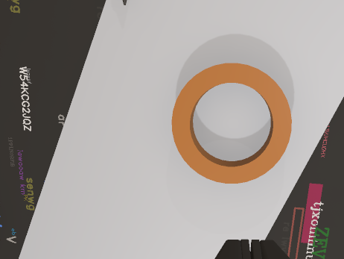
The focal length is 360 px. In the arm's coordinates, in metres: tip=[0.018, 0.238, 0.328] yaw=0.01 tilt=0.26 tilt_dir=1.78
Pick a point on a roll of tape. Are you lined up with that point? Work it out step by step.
Roll of tape: pixel (209, 161)
Going straight down, the gripper lands at: (240, 131)
Offset right in the picture ≈ -0.028 m
Offset up in the picture ≈ -0.026 m
Picture right, in the arm's axes = (cos(yaw), sin(yaw)) = (cos(0.01), sin(0.01)) = (1.000, 0.010)
Picture up, in the arm's axes = (-sin(yaw), cos(yaw)) = (-0.010, 1.000)
Move = offset right × picture right + offset up × picture up = -0.028 × (1.000, 0.010) + (-0.026) × (-0.010, 1.000) = (-0.028, -0.026) m
New position = tip + move = (0.018, 0.238) + (-0.028, -0.026) = (-0.010, 0.212) m
Length of the move = √((-0.028)² + (-0.026)²) = 0.038 m
Lined up (within 0.02 m)? 0.038 ≥ 0.02, so no
